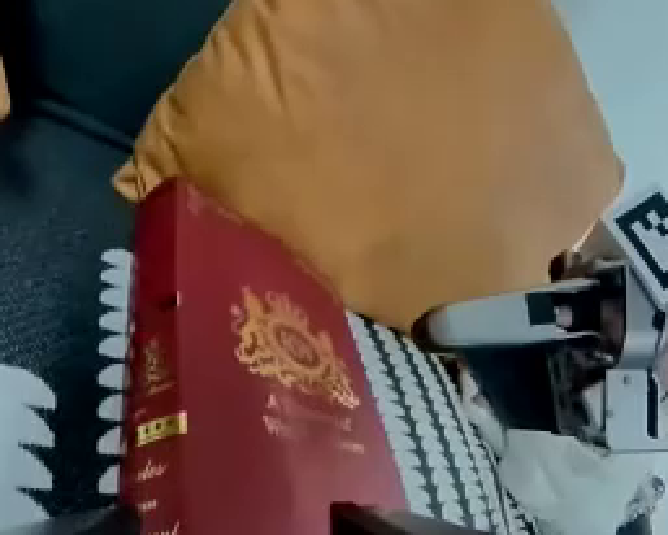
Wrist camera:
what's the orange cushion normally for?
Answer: It's for resting or leaning on comfortably when sitting.
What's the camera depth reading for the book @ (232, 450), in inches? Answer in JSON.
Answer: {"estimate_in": 5.6}
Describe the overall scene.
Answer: A dark red item with a gold crest, which looks like a thick book, sits on a dark seat in front of a mustard-orange cushion. A black-and-white patterned cushion or fabric is beside it. A gripper-like device with a black-and-white square marker is on the right.
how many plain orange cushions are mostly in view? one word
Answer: One
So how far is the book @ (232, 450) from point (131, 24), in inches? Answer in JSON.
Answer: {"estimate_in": 13.3}
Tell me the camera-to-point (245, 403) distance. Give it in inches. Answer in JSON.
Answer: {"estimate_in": 6.5}
